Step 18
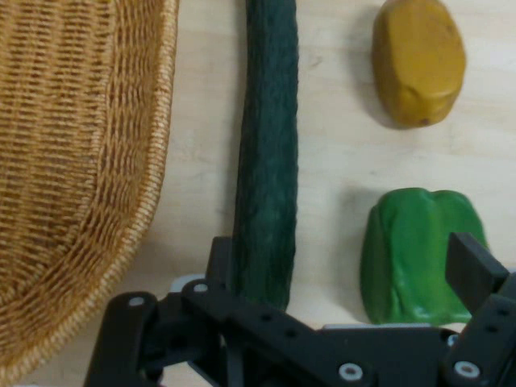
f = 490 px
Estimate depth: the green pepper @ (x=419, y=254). approx. 249 millimeters
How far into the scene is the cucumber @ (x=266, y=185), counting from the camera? approx. 271 millimeters
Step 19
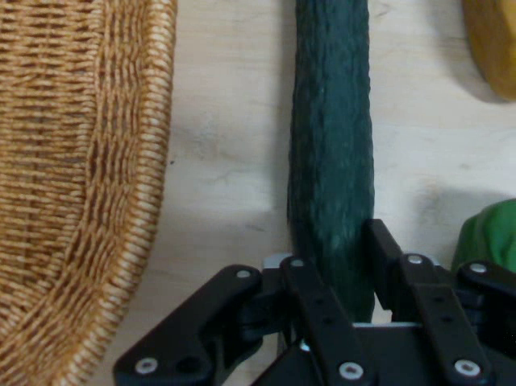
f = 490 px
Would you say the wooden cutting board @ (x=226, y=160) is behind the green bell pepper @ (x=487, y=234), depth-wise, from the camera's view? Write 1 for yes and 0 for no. 1
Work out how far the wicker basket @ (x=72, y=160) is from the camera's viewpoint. approx. 220 millimeters
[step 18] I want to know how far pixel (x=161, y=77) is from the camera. approx. 258 millimeters
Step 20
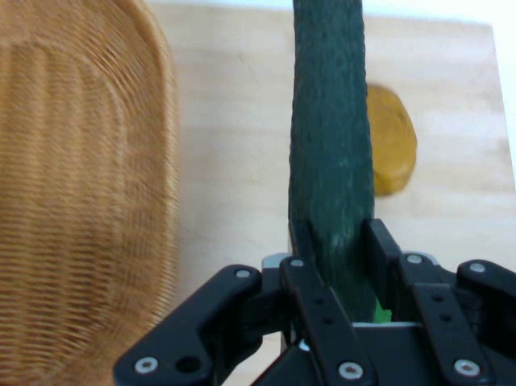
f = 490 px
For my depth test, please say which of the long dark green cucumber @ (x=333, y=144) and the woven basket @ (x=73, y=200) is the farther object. the woven basket
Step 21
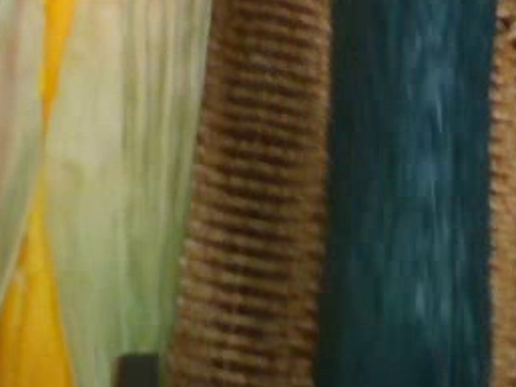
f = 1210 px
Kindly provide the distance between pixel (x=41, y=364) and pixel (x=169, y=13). approx. 85 millimeters
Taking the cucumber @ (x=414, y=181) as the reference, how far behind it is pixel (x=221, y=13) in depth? approx. 147 millimeters
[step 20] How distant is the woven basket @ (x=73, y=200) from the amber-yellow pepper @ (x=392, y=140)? approx. 242 millimeters
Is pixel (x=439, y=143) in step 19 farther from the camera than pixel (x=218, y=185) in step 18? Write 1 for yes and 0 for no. 0
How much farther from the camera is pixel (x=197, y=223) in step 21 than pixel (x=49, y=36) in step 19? 76 millimeters
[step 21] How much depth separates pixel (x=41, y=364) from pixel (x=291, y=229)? approx. 54 millimeters
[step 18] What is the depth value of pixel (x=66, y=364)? approx. 268 millimeters
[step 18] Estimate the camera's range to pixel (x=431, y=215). approx. 255 millimeters
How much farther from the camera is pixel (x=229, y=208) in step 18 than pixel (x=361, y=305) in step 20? 120 millimeters
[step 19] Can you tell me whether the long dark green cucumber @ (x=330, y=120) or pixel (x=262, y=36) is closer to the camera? the long dark green cucumber @ (x=330, y=120)
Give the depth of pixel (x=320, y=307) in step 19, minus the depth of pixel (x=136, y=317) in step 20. -223 millimeters
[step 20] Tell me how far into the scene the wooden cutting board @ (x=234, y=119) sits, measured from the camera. approx. 399 millimeters
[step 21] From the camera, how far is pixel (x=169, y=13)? approx. 279 millimeters
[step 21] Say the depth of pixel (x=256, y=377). approx. 294 millimeters
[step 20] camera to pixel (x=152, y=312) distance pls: approx. 301 millimeters
